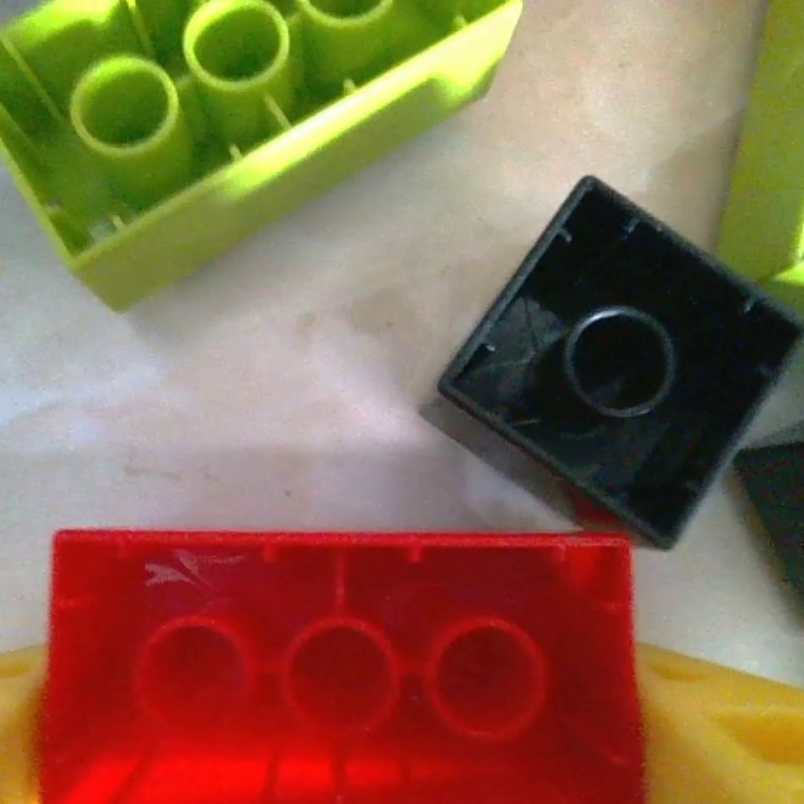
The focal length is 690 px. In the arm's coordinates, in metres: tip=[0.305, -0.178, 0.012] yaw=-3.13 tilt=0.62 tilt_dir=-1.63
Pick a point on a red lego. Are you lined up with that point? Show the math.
Red lego: pixel (341, 693)
Where the gripper would land, going straight down: (338, 670)
Error right in the picture ≈ 0.000 m
Error up in the picture ≈ 0.001 m
Picture right, in the arm's axes = (cos(yaw), sin(yaw)) = (cos(-3.13), sin(-3.13)) = (-1.000, -0.012)
Picture up, in the arm's axes = (-sin(yaw), cos(yaw)) = (0.012, -1.000)
Move = error right · picture right + error up · picture up = 0.000 · (-1.000, -0.012) + 0.001 · (0.012, -1.000) = (0.000, -0.001) m
Target = tip + move = (0.305, -0.178) + (0.000, -0.001) = (0.305, -0.179) m
Distance to move = √(0.000² + (-0.001)²) = 0.001 m
Lined up (within 0.02 m)? 0.001 < 0.02, so yes
